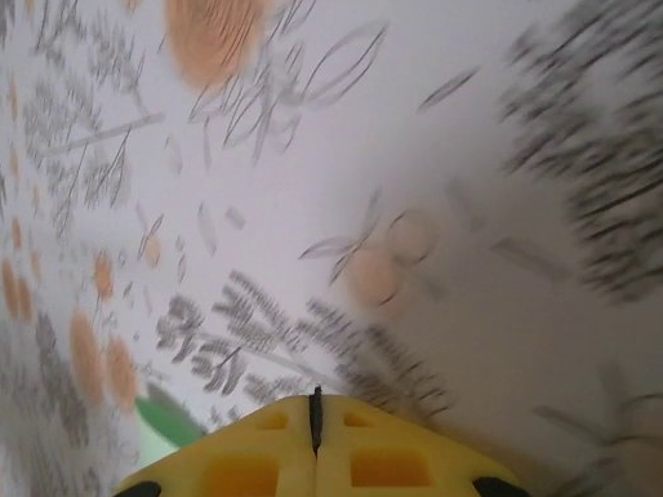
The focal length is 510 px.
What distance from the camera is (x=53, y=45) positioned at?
0.643 feet

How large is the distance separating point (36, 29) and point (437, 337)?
224 mm

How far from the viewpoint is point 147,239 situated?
0.155 m

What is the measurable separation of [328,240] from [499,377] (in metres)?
0.039

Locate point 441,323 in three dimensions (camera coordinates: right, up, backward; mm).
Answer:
(17, -12, -81)

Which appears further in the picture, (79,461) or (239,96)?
(79,461)

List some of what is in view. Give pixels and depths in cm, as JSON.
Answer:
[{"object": "sheet", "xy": [161, 426], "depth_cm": 16.7}]

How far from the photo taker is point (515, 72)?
0.217ft

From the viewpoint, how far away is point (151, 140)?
14.4 centimetres

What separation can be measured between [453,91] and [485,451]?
0.054 metres

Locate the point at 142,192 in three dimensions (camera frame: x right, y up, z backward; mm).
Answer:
(-59, 17, -153)

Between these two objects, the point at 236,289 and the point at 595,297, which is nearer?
the point at 595,297

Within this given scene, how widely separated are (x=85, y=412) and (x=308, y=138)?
19.7 cm

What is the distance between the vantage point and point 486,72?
0.069m

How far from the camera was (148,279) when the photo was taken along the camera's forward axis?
0.518ft

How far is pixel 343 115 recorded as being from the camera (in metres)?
0.089

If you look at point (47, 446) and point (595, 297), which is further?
point (47, 446)

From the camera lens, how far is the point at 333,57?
0.291 feet
